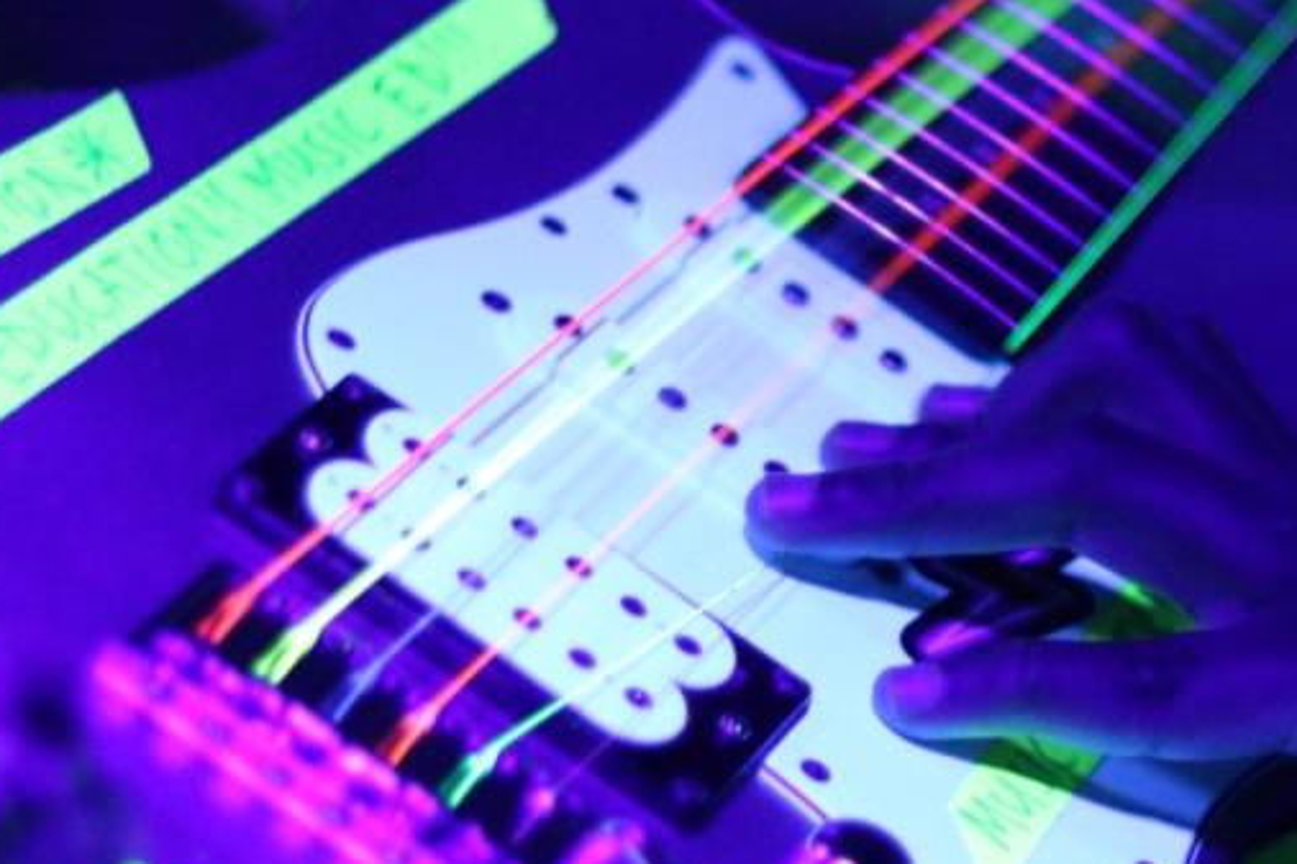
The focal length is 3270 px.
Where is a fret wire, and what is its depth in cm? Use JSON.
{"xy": [1008, 142], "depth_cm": 60.3}
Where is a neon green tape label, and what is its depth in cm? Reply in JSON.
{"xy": [193, 229], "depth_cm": 52.2}
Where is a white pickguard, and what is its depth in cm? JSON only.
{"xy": [721, 573], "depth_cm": 51.7}
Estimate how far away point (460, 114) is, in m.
0.566
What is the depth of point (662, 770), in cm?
48.6
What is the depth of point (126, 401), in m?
0.497
